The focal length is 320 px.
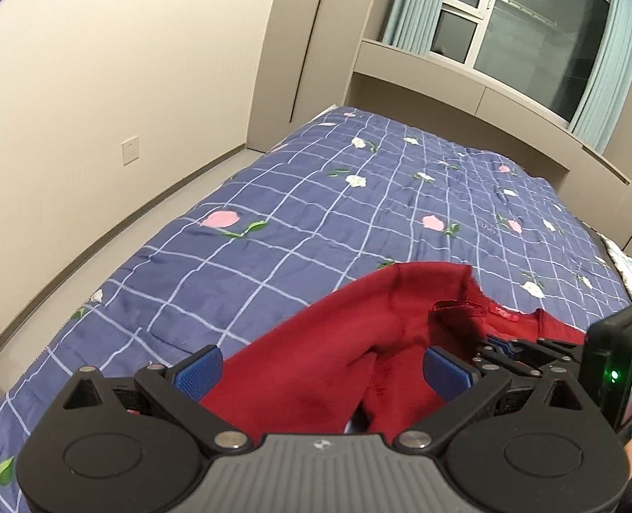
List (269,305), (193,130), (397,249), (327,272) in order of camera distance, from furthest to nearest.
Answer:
(193,130) → (397,249) → (327,272) → (269,305)

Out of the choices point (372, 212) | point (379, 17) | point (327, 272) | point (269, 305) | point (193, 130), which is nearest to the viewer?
point (269, 305)

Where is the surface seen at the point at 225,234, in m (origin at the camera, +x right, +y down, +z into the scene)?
(-0.114, -0.029, 0.384)

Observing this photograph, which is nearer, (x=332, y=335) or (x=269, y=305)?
(x=332, y=335)

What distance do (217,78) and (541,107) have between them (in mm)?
2239

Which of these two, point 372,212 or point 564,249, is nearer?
point 372,212

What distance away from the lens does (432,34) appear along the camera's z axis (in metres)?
1.58

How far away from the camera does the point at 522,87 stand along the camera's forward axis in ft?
5.77

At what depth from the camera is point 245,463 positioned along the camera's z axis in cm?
5.0

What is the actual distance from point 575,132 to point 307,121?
6.221ft

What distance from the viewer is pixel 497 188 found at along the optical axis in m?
0.85

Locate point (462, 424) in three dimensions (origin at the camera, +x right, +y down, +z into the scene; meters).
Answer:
(0.035, 0.040, 0.061)

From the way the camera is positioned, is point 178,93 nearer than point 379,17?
Yes

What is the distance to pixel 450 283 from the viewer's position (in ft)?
1.20

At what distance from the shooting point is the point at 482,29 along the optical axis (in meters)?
1.58

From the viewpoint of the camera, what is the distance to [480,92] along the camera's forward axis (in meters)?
1.35

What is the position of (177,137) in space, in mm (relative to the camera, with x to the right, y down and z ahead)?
(-628, -544, 1261)

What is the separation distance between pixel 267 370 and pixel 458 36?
244.6 centimetres

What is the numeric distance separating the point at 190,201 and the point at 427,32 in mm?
1785

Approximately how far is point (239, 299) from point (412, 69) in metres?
1.63

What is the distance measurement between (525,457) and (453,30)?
98.51 inches

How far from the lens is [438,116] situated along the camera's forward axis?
1.60 m

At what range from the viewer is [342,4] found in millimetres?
1289
